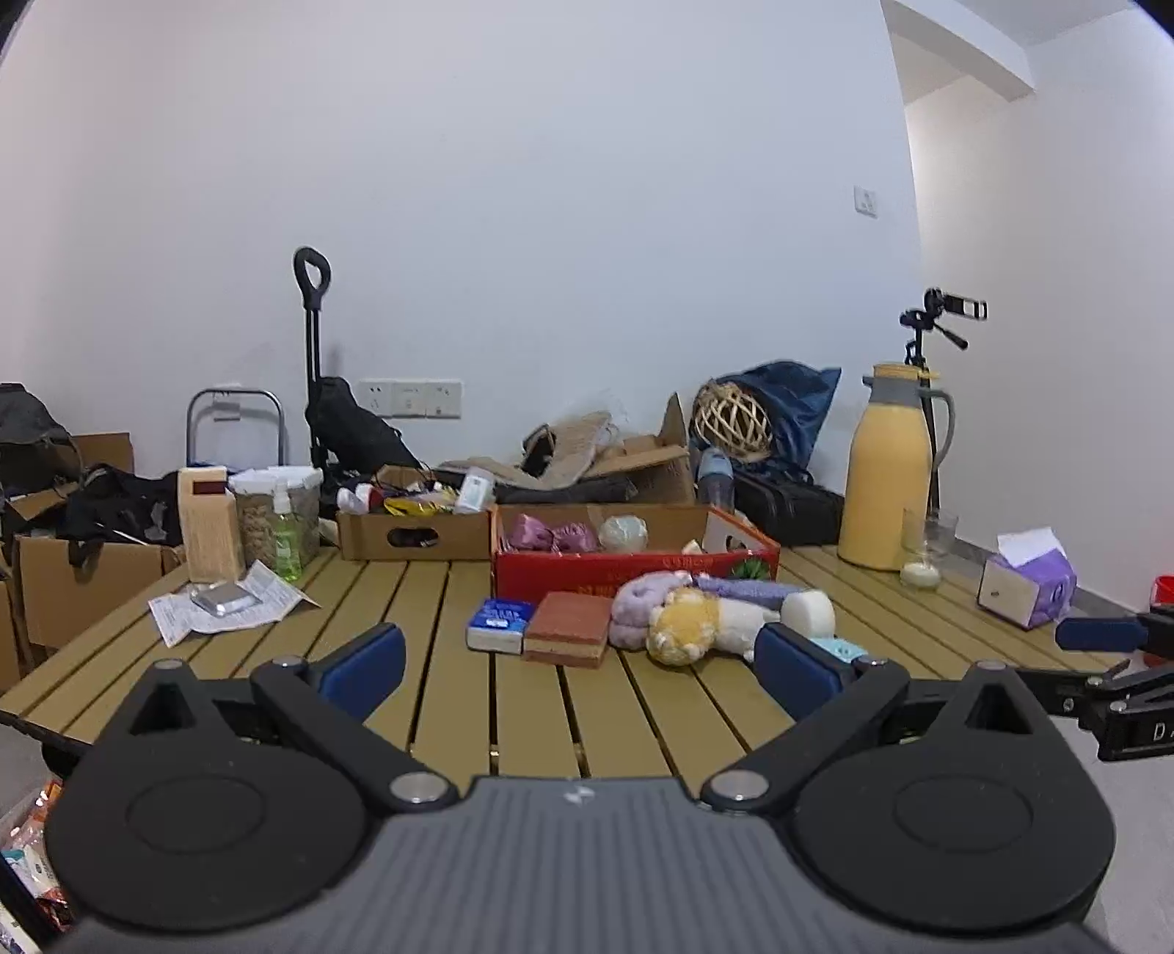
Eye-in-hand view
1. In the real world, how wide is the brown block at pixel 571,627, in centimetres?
7.1 centimetres, roughly.
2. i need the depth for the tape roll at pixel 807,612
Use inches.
18.3 inches, roughly.
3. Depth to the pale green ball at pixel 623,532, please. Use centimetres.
It's roughly 73.5 centimetres from the lens.
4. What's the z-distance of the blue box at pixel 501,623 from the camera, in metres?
Roughly 0.486 metres.
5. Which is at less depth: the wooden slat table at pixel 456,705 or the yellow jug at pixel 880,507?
I'd say the wooden slat table.
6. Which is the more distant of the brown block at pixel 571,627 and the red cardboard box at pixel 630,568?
the red cardboard box
